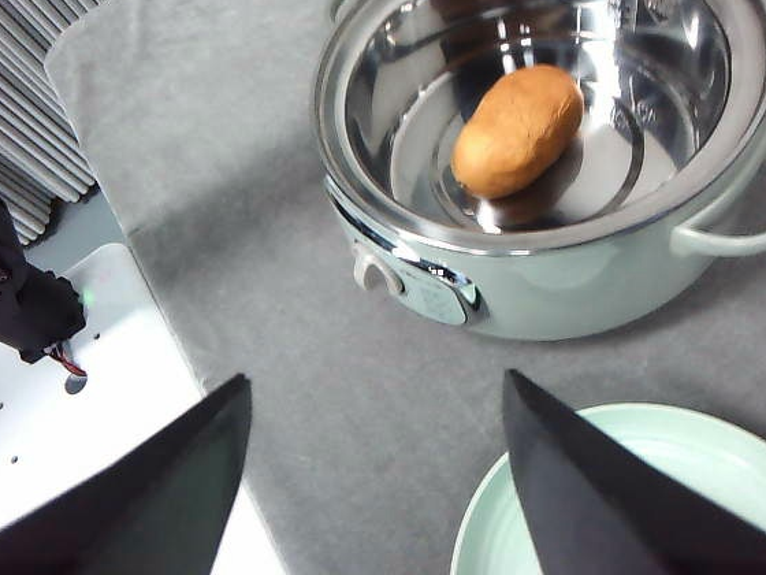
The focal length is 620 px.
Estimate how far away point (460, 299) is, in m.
0.32
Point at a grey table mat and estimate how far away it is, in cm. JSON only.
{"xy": [268, 262], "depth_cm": 48.3}
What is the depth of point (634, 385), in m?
0.37
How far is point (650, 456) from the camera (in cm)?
34.0
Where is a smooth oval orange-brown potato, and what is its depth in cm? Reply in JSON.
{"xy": [516, 129], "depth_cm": 35.3}
